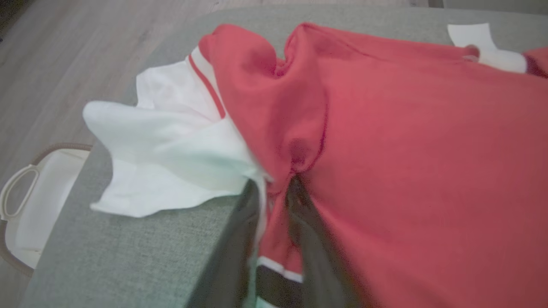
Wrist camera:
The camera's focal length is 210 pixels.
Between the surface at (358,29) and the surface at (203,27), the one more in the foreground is the surface at (358,29).
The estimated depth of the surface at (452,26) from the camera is 14.7 cm.
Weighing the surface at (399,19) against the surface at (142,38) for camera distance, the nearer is the surface at (399,19).
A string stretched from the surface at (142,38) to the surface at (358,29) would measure 82.3 cm.
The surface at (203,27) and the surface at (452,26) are 20.2 cm apart.
